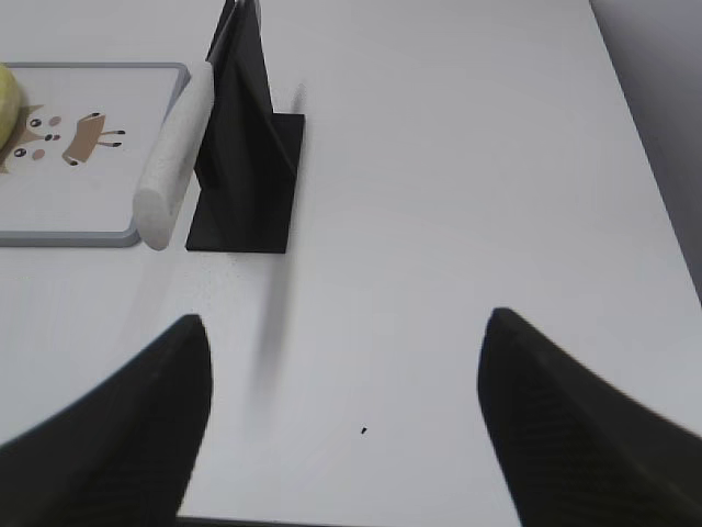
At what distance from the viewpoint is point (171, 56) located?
56.1cm

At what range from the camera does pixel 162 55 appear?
0.562 m

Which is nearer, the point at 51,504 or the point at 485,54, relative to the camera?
the point at 51,504

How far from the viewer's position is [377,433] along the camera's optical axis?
13.59 inches

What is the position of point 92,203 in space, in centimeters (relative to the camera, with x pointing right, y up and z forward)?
(-21.3, 3.2, 44.4)

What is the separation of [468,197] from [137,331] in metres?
0.279

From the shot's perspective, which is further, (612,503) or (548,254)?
(548,254)

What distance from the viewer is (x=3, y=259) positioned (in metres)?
0.420

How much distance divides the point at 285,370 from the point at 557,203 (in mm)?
260

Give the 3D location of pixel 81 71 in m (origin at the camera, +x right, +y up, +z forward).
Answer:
(-0.270, 0.170, 0.541)

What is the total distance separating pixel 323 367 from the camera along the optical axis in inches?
14.57

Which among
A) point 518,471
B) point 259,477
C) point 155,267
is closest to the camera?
point 518,471

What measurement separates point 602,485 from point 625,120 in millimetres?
512

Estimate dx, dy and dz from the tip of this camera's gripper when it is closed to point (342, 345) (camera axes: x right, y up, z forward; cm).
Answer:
(-0.6, -4.7, 25.8)

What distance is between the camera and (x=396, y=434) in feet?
1.131

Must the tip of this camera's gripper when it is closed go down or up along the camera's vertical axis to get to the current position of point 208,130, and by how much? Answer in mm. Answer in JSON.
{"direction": "up", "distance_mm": 95}

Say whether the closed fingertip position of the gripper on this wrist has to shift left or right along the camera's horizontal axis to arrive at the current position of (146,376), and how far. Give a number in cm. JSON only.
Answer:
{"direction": "left", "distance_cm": 3.3}

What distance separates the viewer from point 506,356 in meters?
0.104

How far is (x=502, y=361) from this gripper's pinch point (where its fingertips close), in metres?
0.034

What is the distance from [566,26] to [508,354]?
0.584 metres

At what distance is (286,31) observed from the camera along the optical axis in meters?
0.586

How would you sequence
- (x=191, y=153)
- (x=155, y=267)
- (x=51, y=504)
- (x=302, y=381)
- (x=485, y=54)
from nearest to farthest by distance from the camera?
(x=51, y=504) → (x=191, y=153) → (x=302, y=381) → (x=155, y=267) → (x=485, y=54)

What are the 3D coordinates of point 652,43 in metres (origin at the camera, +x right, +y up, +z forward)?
(0.305, 0.204, 0.554)

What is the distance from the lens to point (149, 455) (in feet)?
0.287

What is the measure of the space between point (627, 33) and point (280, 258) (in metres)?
0.455

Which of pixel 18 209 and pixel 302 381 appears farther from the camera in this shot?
pixel 18 209

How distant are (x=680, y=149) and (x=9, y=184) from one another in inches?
24.08
